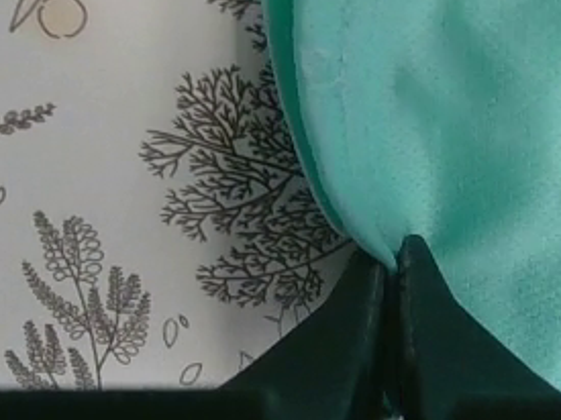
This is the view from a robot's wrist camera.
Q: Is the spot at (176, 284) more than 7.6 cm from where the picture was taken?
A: Yes
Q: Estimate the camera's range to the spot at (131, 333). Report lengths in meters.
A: About 0.157 m
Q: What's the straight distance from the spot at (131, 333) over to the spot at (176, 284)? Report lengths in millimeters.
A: About 13 mm
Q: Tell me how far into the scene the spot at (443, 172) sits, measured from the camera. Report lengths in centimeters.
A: About 13.9 cm
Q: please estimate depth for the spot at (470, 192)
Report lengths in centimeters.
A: About 14.0 cm
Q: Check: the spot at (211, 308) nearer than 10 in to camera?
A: Yes
